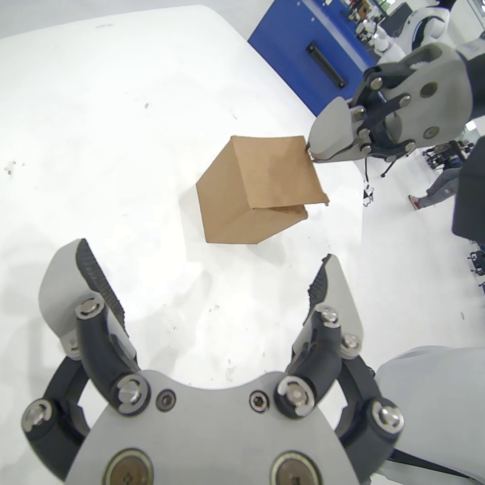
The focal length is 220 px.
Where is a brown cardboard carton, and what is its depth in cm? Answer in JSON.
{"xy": [255, 189], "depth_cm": 19.3}
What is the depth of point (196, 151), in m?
0.295
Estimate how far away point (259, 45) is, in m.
0.567
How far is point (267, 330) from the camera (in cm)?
25.4
